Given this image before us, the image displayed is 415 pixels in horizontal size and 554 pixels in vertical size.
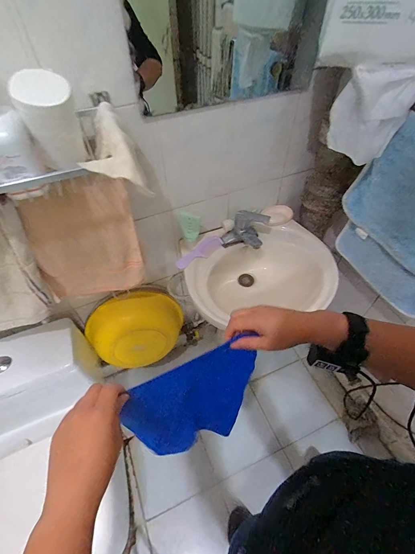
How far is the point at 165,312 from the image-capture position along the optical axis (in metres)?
1.040

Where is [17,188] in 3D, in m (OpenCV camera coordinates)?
(-0.292, -0.136, 0.429)

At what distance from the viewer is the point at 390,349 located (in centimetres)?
39.1

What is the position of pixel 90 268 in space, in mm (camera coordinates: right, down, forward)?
(-300, -22, 718)

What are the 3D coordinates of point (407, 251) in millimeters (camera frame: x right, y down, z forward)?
(462, -60, 646)

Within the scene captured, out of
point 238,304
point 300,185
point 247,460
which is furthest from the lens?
point 247,460

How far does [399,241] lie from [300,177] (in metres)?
0.366

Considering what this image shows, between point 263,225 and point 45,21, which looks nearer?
point 45,21

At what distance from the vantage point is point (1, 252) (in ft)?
1.919

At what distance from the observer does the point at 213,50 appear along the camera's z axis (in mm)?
1170

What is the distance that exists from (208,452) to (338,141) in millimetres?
1181

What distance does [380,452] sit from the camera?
1.083 m

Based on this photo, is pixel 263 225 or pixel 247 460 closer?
pixel 263 225

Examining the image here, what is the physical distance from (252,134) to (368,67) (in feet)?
1.233

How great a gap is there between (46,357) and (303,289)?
2.745 ft

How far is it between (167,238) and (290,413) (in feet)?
2.999

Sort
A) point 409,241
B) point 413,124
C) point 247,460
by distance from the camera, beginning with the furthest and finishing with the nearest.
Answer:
point 247,460, point 409,241, point 413,124

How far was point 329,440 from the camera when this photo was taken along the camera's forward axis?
1155 mm

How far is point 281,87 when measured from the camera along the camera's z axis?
910 millimetres

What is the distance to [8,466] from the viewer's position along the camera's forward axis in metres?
0.858

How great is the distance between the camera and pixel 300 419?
1.195m

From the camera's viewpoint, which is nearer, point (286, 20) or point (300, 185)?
point (286, 20)

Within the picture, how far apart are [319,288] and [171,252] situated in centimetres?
50.1
